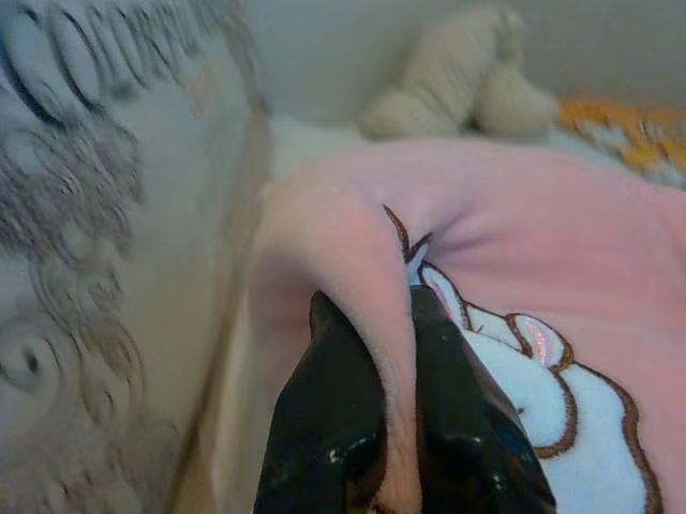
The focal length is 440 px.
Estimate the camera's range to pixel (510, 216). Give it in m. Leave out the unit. 0.127
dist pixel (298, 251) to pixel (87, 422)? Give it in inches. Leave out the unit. 7.4
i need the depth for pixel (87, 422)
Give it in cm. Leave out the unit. 20.8
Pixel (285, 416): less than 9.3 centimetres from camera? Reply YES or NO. YES.
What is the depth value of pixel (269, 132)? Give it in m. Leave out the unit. 0.950
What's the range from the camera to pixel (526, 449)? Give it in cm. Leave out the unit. 5.7
